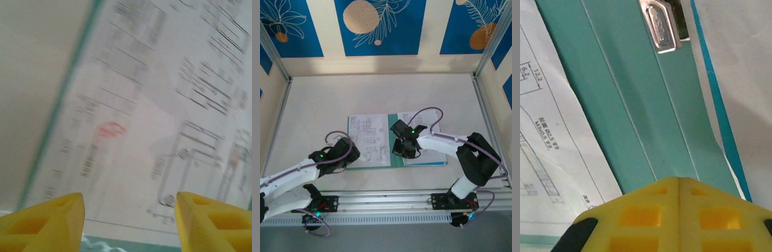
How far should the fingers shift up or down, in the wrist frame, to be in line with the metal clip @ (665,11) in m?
0.059 m up
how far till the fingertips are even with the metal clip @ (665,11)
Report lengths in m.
0.018 m
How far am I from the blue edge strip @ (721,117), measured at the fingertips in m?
0.030 m
